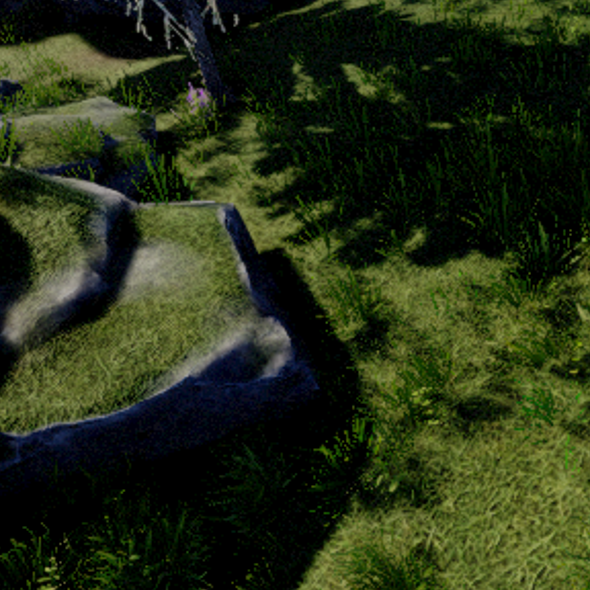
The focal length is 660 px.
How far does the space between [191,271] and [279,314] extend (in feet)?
3.73

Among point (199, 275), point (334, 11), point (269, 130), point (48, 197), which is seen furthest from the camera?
point (334, 11)

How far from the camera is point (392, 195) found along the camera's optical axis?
9.05 meters

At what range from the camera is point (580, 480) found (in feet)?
17.8

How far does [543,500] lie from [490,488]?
19.2 inches

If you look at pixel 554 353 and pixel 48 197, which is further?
pixel 48 197

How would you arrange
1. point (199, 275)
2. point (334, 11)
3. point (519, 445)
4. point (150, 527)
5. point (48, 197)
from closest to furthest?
1. point (519, 445)
2. point (150, 527)
3. point (199, 275)
4. point (48, 197)
5. point (334, 11)

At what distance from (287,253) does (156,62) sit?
8515mm

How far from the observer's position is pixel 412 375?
680 cm

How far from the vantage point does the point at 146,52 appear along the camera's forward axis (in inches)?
641

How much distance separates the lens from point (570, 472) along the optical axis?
552cm

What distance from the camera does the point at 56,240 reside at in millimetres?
7403

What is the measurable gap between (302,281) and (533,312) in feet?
9.95

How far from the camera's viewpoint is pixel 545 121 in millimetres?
8952

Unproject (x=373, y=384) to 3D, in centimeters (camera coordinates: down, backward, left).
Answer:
(94, -713, -89)

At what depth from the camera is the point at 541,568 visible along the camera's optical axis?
17.0ft

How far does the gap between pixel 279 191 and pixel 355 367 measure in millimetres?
3628

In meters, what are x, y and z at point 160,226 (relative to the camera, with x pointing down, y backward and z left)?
(-0.84, -7.97, 1.49)

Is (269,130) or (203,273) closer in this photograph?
(203,273)

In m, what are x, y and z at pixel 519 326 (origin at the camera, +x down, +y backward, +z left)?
(0.33, -6.78, -2.42)

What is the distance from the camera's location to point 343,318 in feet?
24.7

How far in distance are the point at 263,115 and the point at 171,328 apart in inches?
238
